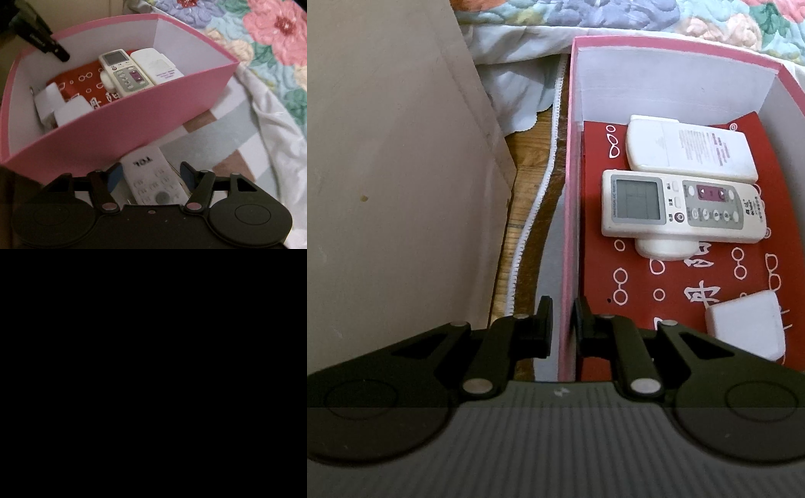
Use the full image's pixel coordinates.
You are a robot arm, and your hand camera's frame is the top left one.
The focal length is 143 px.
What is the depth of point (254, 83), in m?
0.187
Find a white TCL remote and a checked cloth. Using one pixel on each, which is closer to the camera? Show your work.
White TCL remote: at (153, 177), depth ~ 16.2 cm
Checked cloth: at (216, 145), depth ~ 21.2 cm
Comparison: 16.2 < 21.2
Closer to the camera: white TCL remote
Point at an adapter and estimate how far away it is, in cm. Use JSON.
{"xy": [74, 111], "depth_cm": 16.4}
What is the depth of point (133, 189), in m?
0.154
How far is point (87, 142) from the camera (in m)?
0.107
